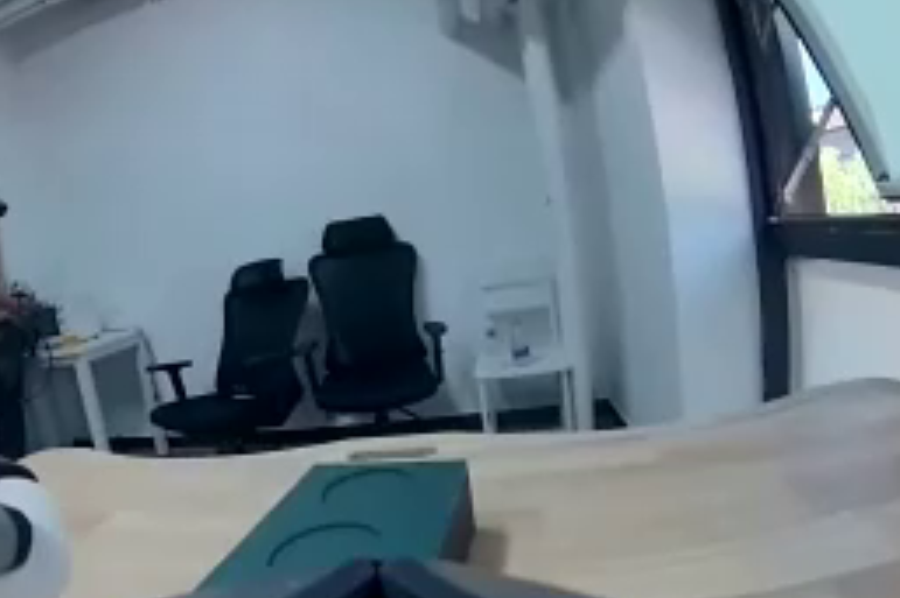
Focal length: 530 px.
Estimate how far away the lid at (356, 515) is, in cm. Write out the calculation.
Physical span ≈ 17.0 cm
Edge pixels: (253, 529), (472, 500)
Apparent span = sqrt((472 - 253)^2 + (529 - 500)^2) = 221 px
Distance = focal length * physical span / apparent span = 530 * 17.0 / 221 = 40.8 cm
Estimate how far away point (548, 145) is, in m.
1.978
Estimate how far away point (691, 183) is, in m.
1.311
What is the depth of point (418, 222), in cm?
255.9
